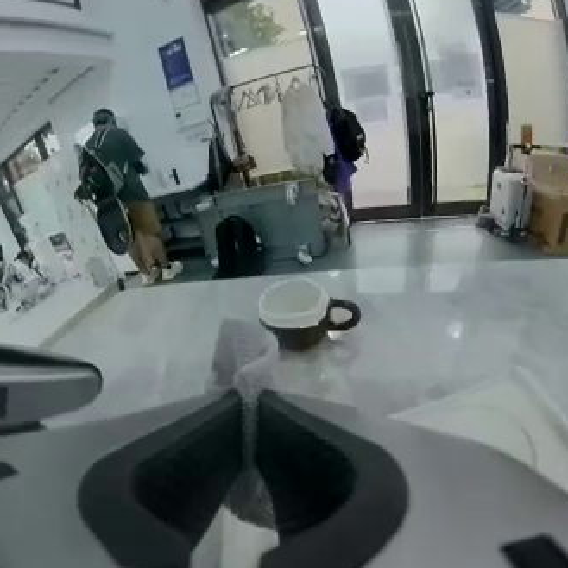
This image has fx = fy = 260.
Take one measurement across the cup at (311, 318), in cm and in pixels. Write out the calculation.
Real size ≈ 9.3 cm
Endpoints: (293, 279), (322, 340)
Size in the image = √((322 − 293)² + (340 − 279)²) = 68 px
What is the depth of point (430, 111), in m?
1.822
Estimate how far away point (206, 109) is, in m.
2.172
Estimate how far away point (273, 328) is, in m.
0.319
